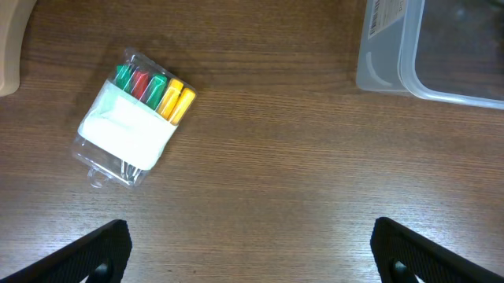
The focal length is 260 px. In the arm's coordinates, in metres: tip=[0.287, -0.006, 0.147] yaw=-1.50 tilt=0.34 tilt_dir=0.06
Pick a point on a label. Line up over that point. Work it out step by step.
Label: pixel (386, 16)
Going straight down, the gripper lands at: (251, 158)
Offset right in the image ≈ 0.104 m
Offset up in the image ≈ 0.119 m
Image right, in the arm's axes = (cos(yaw), sin(yaw)) = (cos(-1.50), sin(-1.50)) = (0.071, -0.997)
Image up, in the arm's axes = (-sin(yaw), cos(yaw)) = (0.997, 0.071)
Move = offset right × image right + offset up × image up = 0.104 × (0.071, -0.997) + 0.119 × (0.997, 0.071) = (0.126, -0.095) m
Target = tip + move = (0.287, -0.006) + (0.126, -0.095) = (0.413, -0.101) m
Distance to move = √(0.126² + (-0.095)²) = 0.158 m
Already lined up (within 0.02 m)? 0.158 ≥ 0.02, so no
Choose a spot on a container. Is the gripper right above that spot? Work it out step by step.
Container: pixel (144, 99)
Going straight down, the gripper lands at: (251, 158)
Offset right in the image ≈ -0.092 m
Offset up in the image ≈ 0.056 m
Image right, in the arm's axes = (cos(yaw), sin(yaw)) = (cos(-1.50), sin(-1.50)) = (0.071, -0.997)
Image up, in the arm's axes = (-sin(yaw), cos(yaw)) = (0.997, 0.071)
Move = offset right × image right + offset up × image up = -0.092 × (0.071, -0.997) + 0.056 × (0.997, 0.071) = (0.049, 0.096) m
Target = tip + move = (0.287, -0.006) + (0.049, 0.096) = (0.336, 0.090) m
Distance to move = √(0.049² + 0.096²) = 0.108 m
Lined up (within 0.02 m)? 0.108 ≥ 0.02, so no
